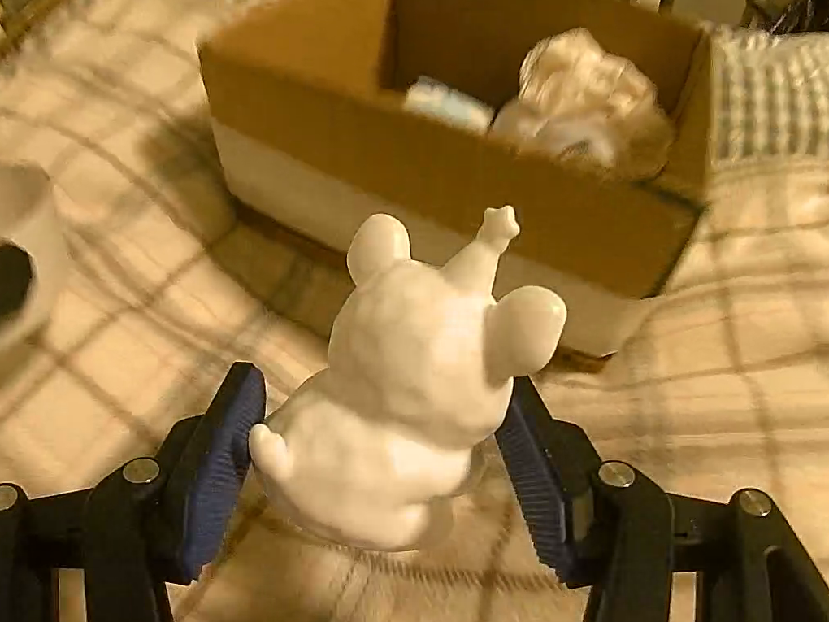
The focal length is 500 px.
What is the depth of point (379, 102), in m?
0.169
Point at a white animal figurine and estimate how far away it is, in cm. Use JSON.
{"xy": [413, 391], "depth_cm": 8.6}
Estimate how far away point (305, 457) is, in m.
0.085
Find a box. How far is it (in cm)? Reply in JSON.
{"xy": [462, 163], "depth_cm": 16.6}
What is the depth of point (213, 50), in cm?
19.8
